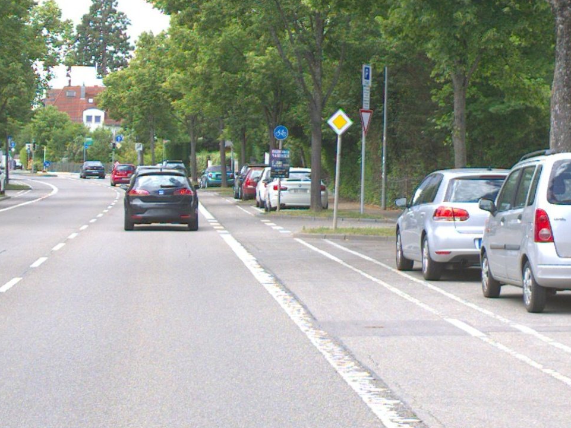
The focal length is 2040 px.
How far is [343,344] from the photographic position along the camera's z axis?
17.7 metres

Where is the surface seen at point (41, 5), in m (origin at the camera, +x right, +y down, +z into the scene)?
(-8.88, -7.57, 73.93)

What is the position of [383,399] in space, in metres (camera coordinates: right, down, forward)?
(0.65, 1.22, 13.45)

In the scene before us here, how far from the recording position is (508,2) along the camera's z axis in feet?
138

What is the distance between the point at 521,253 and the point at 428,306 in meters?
1.24

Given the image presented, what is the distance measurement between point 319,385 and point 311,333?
4.28m

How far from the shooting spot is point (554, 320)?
20.4 m

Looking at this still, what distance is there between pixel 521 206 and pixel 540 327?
368cm

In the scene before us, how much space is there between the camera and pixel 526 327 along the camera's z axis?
1956 cm

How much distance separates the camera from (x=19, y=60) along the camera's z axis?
71968 mm

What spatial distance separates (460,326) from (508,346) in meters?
1.92

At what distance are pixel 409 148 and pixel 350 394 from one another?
56.4 meters

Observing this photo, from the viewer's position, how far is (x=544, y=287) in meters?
21.2

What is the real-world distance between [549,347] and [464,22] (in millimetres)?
25230

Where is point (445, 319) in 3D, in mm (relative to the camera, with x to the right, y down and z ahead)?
(1604, 1048, 20478)

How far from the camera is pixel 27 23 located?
72.4 metres

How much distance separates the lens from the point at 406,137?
68.6 m

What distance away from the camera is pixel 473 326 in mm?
19402
